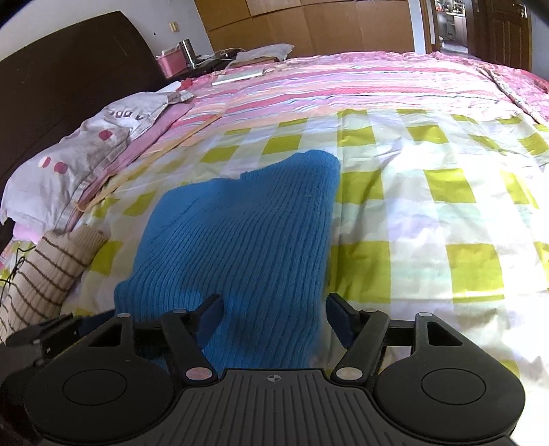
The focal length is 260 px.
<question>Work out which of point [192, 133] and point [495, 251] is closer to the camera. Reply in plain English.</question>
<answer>The nearer to the camera, of point [192, 133] and point [495, 251], is point [495, 251].</answer>
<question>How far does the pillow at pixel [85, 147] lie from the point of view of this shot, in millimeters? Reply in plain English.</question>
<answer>The camera is separated from the pillow at pixel [85, 147] by 466 millimetres.</answer>
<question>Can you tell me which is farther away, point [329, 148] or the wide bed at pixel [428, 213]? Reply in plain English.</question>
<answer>For point [329, 148] versus the wide bed at pixel [428, 213], the deeper object is point [329, 148].</answer>
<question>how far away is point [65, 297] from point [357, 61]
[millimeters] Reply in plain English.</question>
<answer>The segment joining point [357, 61] and point [65, 297] has a length of 1010 millimetres.</answer>
